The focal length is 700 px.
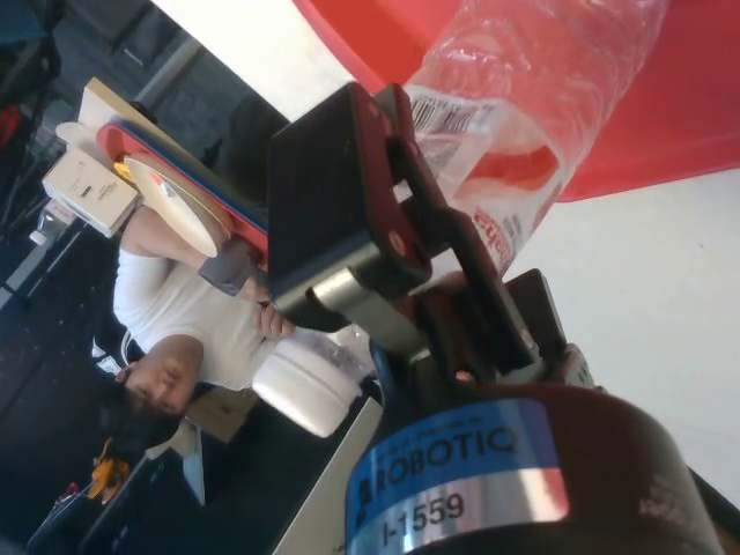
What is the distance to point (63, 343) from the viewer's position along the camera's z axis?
132.45 inches

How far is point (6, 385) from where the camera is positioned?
129.50 inches

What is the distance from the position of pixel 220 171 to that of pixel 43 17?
2.377 ft

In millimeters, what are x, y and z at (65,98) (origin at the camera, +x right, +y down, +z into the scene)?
(-1650, -1028, 3811)

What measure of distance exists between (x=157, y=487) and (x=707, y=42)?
12.075 feet

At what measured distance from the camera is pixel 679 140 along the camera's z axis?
1.185ft

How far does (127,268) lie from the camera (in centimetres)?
183.8

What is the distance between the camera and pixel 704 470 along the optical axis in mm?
790

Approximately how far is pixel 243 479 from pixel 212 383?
1.457m

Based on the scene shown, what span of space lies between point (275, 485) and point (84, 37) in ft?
7.264

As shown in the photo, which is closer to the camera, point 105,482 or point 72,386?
point 105,482

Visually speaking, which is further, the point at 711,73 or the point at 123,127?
the point at 123,127

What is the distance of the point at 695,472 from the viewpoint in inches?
32.14

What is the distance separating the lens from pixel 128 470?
3008 millimetres

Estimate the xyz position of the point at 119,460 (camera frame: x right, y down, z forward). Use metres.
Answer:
(-1.055, 0.712, 2.956)

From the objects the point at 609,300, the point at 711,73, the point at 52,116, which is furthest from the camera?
the point at 52,116

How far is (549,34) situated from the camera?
0.234 m

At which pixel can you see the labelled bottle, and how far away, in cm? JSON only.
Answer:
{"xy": [520, 104], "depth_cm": 23.0}
